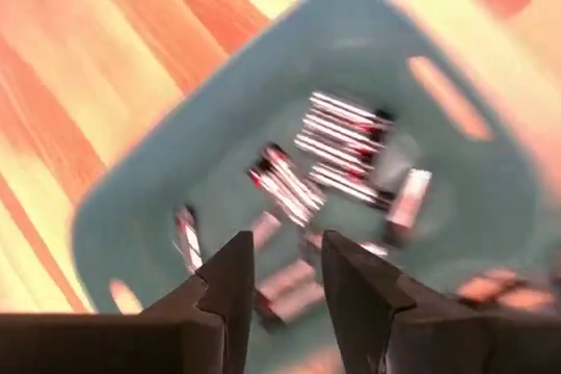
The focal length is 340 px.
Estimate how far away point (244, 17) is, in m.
0.245
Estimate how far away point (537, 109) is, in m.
0.194
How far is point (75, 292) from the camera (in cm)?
29.0
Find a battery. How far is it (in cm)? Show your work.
Position in the image: (402, 213)
Edge pixels: (390, 244), (420, 170)
Size in pixels = sqrt((420 - 390)**2 + (244 - 170)**2) = 80 px
Physical size ~ 4.8 cm
Distance from the camera = focal length * physical size / size in pixels = 340 * 4.8 / 80 = 20.4 cm
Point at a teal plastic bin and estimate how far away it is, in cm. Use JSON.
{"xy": [336, 48], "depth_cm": 19.0}
